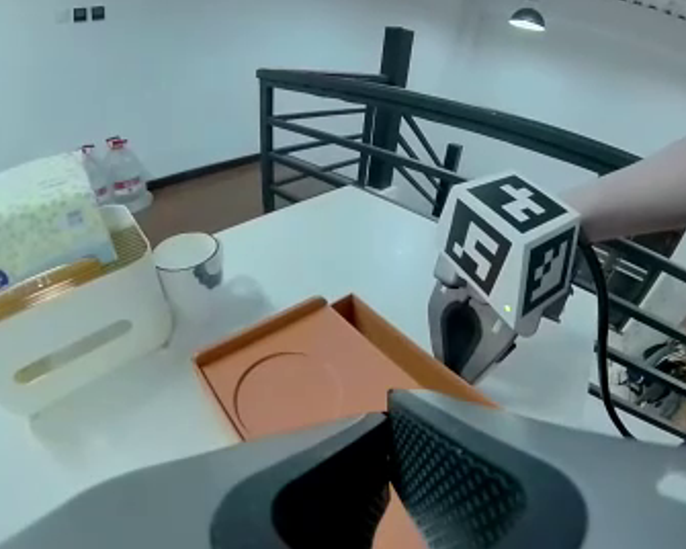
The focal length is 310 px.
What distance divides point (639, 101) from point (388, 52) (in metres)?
3.33

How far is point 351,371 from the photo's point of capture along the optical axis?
10.26 inches

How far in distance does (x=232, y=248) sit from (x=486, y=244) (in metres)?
0.42

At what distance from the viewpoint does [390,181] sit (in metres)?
2.41

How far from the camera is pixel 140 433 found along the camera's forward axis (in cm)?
26.2

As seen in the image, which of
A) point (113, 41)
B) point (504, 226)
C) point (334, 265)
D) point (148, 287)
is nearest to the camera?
point (504, 226)

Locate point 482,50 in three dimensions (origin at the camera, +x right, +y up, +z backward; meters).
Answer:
(1.973, 3.253, -3.531)

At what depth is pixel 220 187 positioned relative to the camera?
2453 millimetres

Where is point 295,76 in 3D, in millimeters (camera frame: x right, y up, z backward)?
(-211, 817, -1137)

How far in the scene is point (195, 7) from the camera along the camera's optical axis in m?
1.74

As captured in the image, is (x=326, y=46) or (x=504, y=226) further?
(x=326, y=46)

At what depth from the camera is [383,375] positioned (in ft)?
0.85

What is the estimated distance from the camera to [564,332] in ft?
1.31

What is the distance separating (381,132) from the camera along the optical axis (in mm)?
2059

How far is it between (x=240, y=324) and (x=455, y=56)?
5230mm

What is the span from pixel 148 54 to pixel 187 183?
107.2 centimetres

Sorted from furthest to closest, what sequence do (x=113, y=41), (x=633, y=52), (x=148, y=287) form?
(x=633, y=52) → (x=113, y=41) → (x=148, y=287)

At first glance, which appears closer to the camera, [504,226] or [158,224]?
[504,226]

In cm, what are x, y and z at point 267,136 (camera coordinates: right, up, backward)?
(-38.4, 67.6, -142.5)

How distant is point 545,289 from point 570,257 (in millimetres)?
32

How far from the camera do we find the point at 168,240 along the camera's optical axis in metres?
0.35

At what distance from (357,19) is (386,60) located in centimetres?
145.4

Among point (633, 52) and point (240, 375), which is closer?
point (240, 375)
